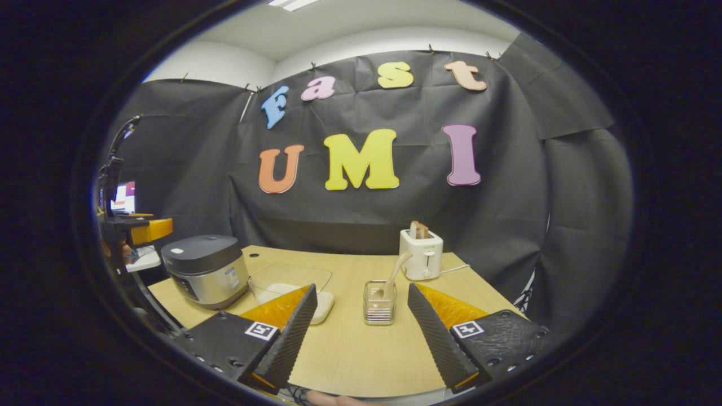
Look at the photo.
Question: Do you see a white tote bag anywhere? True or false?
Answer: False.

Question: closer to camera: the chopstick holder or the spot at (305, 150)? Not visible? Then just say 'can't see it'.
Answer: The chopstick holder.

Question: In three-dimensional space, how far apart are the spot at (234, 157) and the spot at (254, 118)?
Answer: 34.2 centimetres.

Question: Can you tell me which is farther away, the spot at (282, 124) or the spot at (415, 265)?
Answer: The spot at (282, 124).

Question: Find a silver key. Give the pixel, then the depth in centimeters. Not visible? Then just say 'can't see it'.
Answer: can't see it

